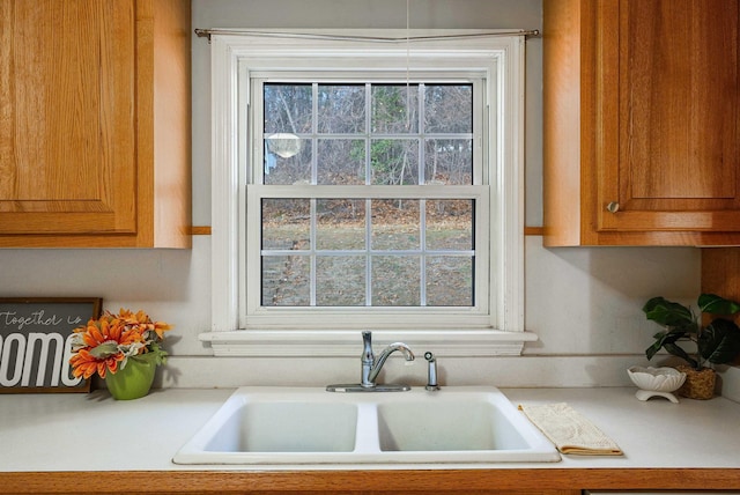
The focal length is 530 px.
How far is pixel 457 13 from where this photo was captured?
1825 millimetres

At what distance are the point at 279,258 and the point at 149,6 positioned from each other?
2.98 ft

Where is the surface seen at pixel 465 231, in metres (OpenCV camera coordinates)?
(0.35, -0.06, 1.97)

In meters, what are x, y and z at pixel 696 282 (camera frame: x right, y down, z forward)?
(1.13, 0.12, 1.84)

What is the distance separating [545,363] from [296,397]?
0.85m

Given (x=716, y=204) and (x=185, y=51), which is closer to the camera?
(x=716, y=204)

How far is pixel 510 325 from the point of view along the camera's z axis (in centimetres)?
183

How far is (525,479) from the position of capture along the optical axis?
1.16 metres

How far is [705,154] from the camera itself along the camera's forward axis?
148 centimetres

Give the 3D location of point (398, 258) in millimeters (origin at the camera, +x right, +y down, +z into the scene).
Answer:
(106, 41, 1973)

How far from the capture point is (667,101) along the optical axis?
1472 mm

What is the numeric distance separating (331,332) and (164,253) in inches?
25.0

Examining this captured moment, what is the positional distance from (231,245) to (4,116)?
29.1 inches

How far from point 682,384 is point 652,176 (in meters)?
0.70

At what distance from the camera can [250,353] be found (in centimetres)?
180

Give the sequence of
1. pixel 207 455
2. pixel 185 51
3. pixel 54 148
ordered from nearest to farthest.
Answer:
pixel 207 455
pixel 54 148
pixel 185 51

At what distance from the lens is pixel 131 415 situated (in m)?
1.51

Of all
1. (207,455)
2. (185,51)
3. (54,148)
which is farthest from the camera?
(185,51)

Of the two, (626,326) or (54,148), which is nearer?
(54,148)

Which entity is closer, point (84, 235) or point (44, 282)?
point (84, 235)

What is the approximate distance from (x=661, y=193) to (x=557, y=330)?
590 millimetres

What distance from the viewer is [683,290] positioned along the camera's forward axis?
1835mm

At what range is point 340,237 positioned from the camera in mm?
1969
